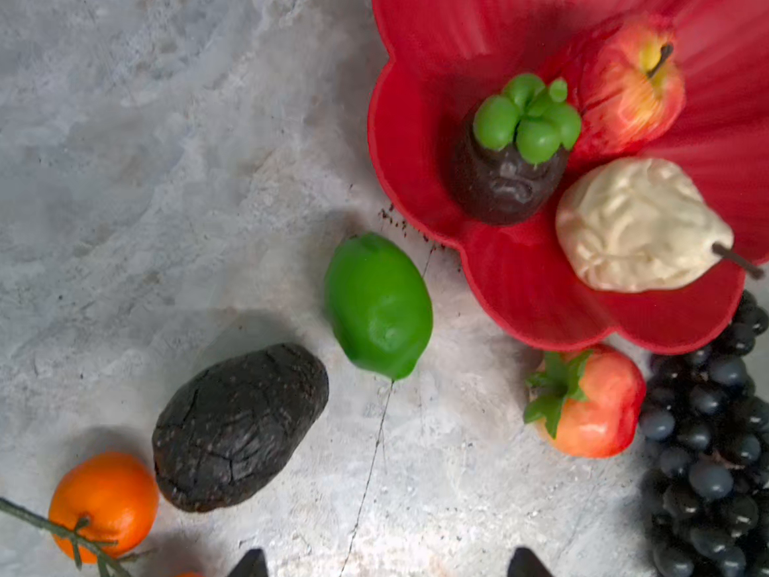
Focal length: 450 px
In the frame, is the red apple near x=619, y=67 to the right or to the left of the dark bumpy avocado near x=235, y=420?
right
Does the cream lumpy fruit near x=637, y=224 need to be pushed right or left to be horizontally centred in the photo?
left
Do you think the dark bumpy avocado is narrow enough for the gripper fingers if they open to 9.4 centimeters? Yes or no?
yes
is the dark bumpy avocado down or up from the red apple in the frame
down
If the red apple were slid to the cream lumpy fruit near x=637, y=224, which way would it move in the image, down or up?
down
